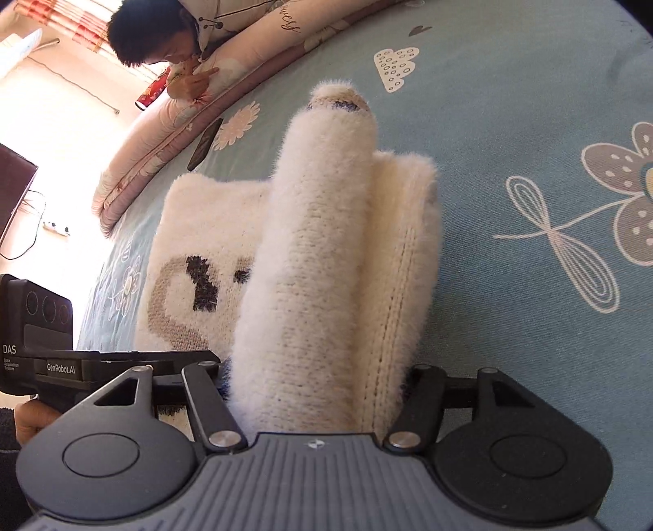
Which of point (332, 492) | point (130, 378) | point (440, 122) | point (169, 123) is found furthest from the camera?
point (169, 123)

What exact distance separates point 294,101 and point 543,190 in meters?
0.375

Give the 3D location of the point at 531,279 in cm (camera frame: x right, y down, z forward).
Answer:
(12.6, -0.1, 14.9)

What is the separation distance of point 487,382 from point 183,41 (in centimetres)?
77.7

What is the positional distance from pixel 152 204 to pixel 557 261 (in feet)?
2.532

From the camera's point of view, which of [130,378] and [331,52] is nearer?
[130,378]

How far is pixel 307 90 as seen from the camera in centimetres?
39.6

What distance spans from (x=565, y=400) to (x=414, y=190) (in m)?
0.139

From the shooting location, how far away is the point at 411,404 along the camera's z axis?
73 millimetres

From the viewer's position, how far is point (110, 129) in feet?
5.976

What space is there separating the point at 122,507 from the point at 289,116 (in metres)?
0.451

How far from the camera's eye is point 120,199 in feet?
2.650

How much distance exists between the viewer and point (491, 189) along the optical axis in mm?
181

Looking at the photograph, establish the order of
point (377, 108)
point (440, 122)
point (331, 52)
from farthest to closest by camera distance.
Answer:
point (331, 52), point (377, 108), point (440, 122)

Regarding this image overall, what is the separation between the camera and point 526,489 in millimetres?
36

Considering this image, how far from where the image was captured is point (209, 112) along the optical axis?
598mm

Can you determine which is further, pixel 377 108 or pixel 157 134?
pixel 157 134

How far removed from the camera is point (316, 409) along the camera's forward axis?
83mm

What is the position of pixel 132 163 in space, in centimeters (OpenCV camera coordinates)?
(-53.1, -33.4, 70.9)

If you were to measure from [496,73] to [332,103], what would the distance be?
238mm

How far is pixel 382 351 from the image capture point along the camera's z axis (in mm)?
91

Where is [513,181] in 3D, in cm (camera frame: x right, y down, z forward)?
(13.5, -6.9, 17.2)

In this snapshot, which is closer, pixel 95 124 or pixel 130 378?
pixel 130 378
